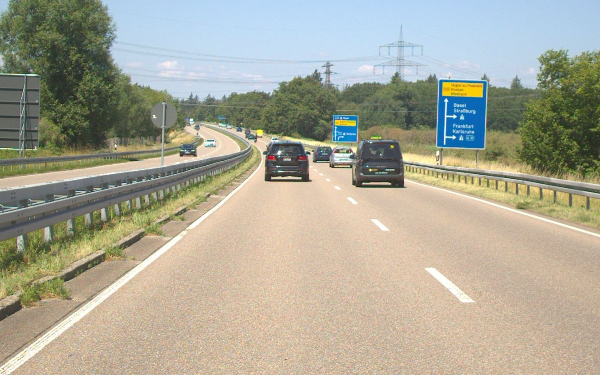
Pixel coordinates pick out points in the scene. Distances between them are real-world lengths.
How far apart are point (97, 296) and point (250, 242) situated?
803 cm

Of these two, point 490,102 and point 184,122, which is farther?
point 490,102

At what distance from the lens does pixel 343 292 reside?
14.9 meters

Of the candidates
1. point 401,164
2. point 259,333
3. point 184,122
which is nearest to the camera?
point 259,333

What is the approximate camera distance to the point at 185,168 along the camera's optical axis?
42.2 meters

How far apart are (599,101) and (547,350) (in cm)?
4528

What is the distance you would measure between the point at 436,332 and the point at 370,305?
2.08 metres

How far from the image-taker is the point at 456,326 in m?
12.1

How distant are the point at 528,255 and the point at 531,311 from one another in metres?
7.12

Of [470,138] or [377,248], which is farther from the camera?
[470,138]

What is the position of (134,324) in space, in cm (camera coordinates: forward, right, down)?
(1212, -143, 118)

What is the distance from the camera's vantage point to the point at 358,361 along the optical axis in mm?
10076

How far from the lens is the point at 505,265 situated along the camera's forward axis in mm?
18595

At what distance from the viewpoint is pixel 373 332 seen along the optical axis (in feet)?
38.3

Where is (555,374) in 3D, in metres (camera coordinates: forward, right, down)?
(9.54, 1.74, 1.26)

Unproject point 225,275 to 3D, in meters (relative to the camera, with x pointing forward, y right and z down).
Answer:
(16.83, -0.89, 1.05)

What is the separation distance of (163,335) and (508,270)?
741cm

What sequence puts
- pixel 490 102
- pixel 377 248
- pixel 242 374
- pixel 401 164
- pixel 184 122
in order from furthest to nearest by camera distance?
pixel 490 102 → pixel 401 164 → pixel 184 122 → pixel 377 248 → pixel 242 374

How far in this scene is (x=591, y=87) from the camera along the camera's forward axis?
53110 millimetres

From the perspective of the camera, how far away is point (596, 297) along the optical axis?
14.6 metres

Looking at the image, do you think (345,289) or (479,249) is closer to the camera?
(345,289)

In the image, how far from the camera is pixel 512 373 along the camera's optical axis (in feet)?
31.4

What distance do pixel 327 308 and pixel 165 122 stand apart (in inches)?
1047
